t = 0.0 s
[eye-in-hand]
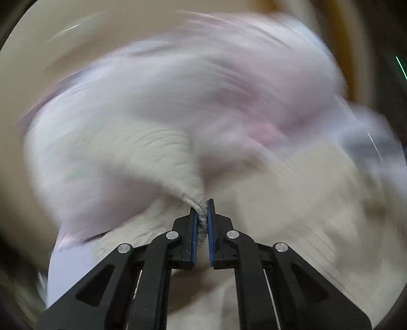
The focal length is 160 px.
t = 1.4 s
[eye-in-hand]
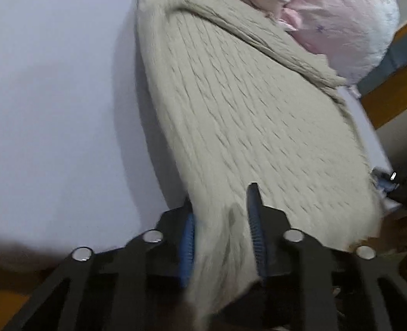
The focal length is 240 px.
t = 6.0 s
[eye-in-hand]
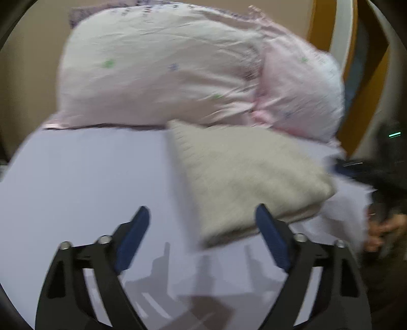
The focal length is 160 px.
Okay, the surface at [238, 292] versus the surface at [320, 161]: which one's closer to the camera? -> surface at [238, 292]
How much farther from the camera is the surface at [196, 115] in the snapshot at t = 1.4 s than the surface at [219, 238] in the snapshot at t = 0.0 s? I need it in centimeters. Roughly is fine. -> 7
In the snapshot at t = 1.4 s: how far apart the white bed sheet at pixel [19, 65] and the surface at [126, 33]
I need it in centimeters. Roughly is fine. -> 9
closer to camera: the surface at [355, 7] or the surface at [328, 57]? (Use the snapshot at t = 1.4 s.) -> surface at [355, 7]
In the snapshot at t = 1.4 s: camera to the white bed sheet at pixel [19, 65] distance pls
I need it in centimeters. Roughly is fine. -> 9
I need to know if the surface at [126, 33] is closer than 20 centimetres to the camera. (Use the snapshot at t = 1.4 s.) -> Yes
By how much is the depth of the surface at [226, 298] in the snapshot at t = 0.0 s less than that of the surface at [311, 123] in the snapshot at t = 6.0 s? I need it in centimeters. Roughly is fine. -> 32
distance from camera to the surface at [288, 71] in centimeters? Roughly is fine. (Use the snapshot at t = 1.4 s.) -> 33
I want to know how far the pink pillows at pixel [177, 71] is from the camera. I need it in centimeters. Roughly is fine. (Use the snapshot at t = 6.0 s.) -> 28
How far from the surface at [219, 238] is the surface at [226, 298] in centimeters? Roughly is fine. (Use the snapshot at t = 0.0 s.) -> 10
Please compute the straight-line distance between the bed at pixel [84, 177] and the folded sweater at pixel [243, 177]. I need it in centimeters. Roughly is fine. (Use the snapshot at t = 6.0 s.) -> 24
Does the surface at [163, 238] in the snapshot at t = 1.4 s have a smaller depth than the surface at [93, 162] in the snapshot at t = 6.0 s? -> Yes
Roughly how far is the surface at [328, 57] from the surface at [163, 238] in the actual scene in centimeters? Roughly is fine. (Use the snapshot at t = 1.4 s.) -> 72
